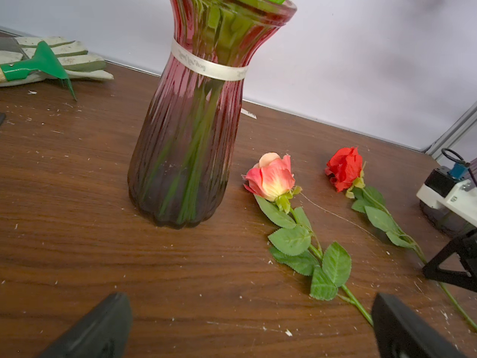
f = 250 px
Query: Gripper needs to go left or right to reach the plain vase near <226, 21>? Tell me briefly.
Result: Left!
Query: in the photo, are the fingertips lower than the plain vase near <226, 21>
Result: Yes.
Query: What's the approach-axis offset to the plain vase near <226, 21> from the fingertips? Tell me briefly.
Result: Approximately 4.5 in.
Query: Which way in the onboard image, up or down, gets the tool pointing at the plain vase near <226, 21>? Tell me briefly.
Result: Up, in the camera frame.
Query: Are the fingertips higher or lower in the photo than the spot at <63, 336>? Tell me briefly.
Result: The fingertips are higher in the photo.
